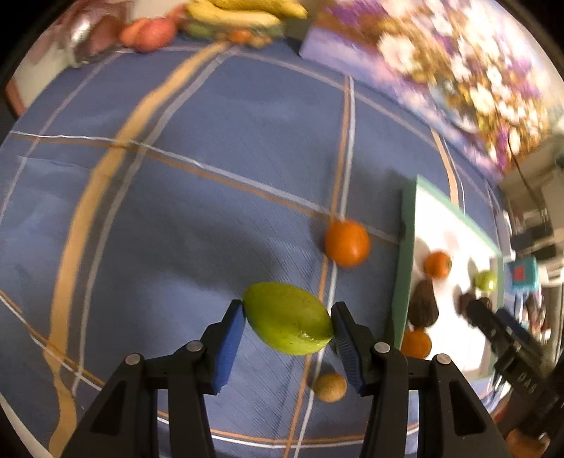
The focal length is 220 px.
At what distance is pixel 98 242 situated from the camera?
12.7 cm

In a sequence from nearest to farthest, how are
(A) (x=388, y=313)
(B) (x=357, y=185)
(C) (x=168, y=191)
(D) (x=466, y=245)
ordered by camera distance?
(C) (x=168, y=191) → (A) (x=388, y=313) → (B) (x=357, y=185) → (D) (x=466, y=245)

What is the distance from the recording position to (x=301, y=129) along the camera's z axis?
20.5cm

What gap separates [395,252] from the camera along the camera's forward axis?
0.659 ft

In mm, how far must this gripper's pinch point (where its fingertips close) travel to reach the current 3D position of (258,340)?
41

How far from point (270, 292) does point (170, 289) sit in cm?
8.3

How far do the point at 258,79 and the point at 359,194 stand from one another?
19.3 centimetres

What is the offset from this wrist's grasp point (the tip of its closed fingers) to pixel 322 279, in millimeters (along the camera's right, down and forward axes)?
(30, -9, 42)

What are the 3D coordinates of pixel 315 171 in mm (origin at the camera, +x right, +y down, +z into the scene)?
(29, -73, 196)

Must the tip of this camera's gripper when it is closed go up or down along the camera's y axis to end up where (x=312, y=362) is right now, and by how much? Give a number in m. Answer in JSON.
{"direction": "down", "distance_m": 0.056}

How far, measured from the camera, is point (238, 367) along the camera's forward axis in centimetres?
13.8

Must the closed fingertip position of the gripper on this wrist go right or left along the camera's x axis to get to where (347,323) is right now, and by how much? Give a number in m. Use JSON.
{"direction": "right", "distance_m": 0.028}

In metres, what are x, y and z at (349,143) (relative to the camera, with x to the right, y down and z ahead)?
(0.073, -0.118, 0.219)

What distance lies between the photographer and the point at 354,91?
25.9 centimetres

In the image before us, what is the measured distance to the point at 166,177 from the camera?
0.156 metres

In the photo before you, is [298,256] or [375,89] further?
[375,89]

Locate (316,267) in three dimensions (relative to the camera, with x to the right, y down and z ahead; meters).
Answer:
(0.025, 0.016, 0.173)

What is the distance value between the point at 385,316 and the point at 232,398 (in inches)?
5.92

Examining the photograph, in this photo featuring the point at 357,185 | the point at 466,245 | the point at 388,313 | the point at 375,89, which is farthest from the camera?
the point at 375,89

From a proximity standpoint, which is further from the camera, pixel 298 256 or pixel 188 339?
pixel 298 256

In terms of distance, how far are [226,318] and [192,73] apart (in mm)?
287

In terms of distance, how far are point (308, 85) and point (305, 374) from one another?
0.329m

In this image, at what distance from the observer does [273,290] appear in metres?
0.105

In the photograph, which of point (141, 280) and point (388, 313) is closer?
point (141, 280)

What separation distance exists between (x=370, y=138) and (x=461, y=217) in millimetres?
170

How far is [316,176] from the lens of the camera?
195 millimetres

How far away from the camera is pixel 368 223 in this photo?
0.199 metres
